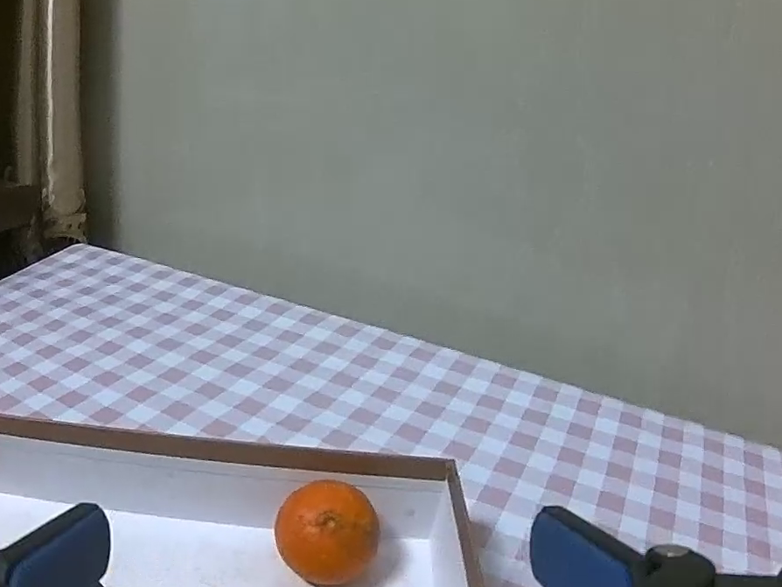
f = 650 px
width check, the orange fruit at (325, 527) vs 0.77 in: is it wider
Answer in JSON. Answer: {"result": true}
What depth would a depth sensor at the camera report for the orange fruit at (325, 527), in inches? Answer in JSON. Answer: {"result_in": 9.5}
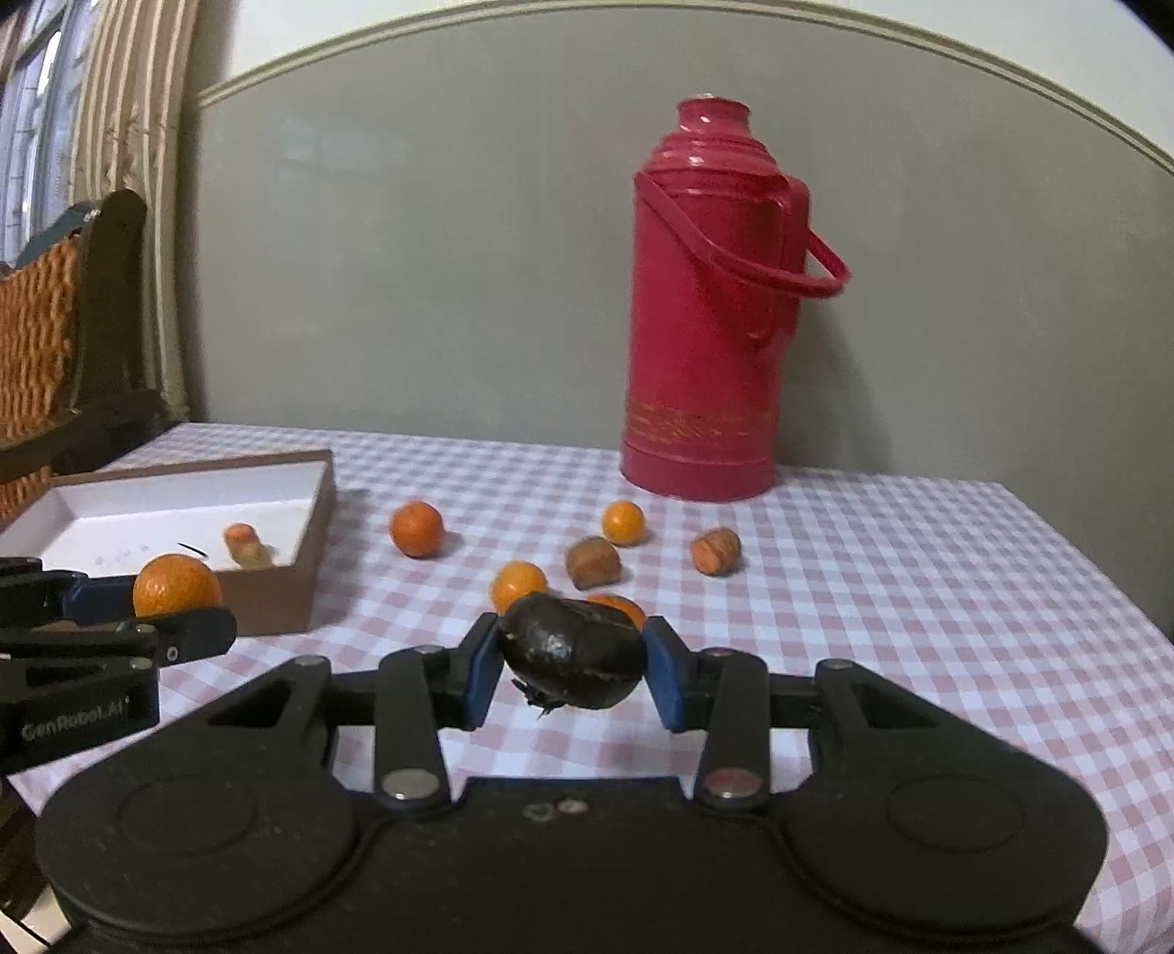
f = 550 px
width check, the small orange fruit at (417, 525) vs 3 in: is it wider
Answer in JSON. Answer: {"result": false}
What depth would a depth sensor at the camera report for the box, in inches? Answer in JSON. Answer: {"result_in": 15.3}
